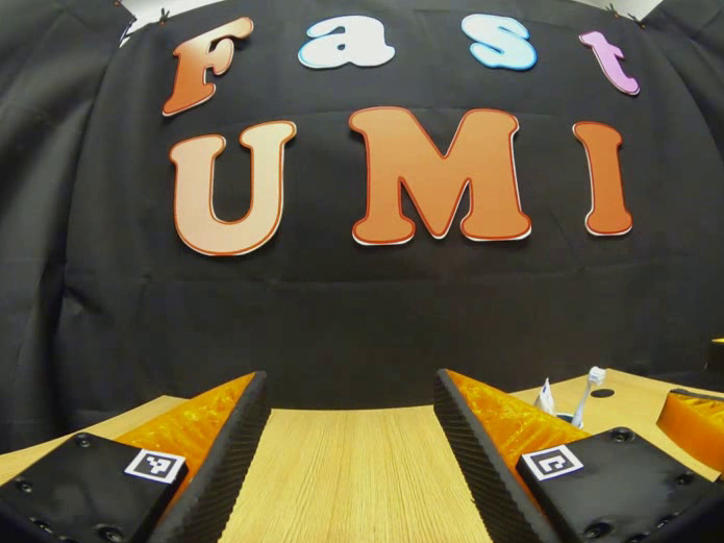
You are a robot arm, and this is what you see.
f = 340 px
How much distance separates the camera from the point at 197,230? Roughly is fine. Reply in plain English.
23 inches, roughly.
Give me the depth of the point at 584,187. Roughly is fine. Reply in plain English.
It's about 22 inches away.
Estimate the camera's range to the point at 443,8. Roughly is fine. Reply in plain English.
Looks like 23 inches.
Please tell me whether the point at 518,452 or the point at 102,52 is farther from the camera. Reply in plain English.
The farther one is the point at 102,52.
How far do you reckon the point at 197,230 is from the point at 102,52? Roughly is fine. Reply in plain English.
About 31 inches.
